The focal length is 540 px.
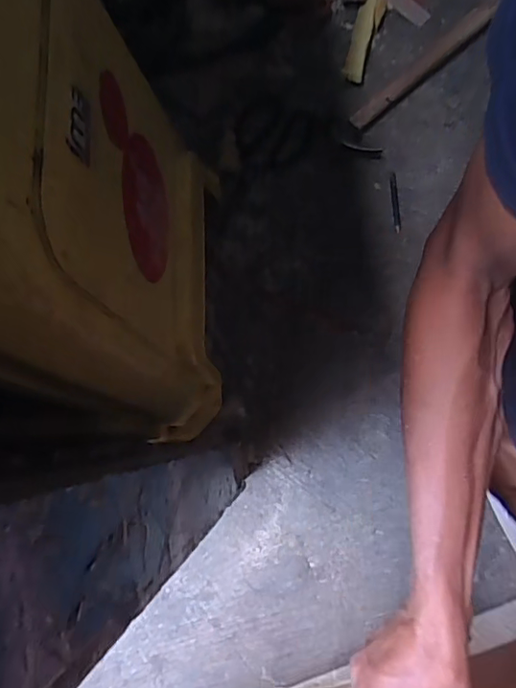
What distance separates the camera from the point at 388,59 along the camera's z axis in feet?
2.359

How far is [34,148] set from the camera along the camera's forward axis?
0.268m

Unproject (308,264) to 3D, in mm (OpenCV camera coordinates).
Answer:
(67, -105, 703)

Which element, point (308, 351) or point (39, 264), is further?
point (308, 351)

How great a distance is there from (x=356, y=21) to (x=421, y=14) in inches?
3.65

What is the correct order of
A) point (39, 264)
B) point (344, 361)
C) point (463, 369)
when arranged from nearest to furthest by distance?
point (39, 264) < point (463, 369) < point (344, 361)

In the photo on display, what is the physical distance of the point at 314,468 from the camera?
0.658 meters

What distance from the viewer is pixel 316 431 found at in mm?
670

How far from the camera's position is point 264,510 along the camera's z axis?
25.67 inches

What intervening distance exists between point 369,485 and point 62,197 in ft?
1.632

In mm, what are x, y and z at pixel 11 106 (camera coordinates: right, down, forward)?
(-116, -112, 249)

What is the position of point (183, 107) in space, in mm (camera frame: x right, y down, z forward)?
(-97, -311, 695)

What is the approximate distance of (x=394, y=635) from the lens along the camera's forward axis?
1.228ft

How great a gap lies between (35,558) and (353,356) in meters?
0.571

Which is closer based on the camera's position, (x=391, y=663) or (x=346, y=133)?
(x=391, y=663)

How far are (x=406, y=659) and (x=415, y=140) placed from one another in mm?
608

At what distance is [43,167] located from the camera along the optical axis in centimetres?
27.7

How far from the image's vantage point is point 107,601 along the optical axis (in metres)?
0.171

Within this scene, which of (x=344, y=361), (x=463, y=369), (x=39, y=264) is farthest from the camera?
(x=344, y=361)

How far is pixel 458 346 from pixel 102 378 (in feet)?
0.807

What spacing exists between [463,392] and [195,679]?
19.09 inches

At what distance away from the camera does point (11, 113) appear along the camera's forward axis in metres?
0.250

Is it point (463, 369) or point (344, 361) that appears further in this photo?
point (344, 361)
